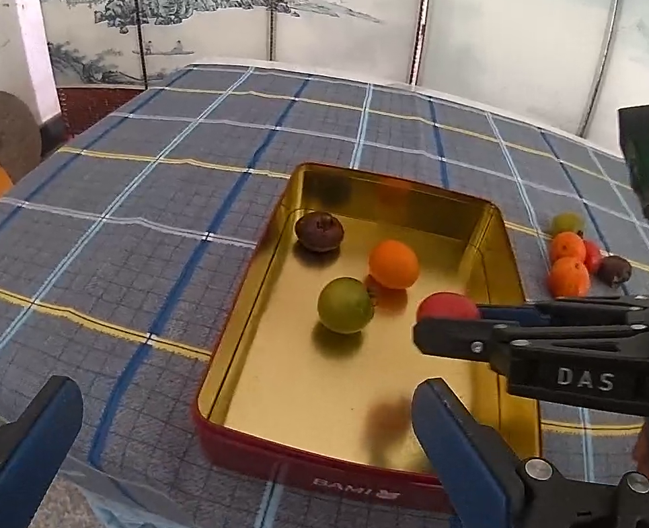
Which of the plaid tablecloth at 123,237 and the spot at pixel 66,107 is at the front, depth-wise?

plaid tablecloth at 123,237

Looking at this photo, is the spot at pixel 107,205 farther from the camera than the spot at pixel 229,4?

No.

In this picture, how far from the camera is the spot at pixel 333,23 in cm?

100.8

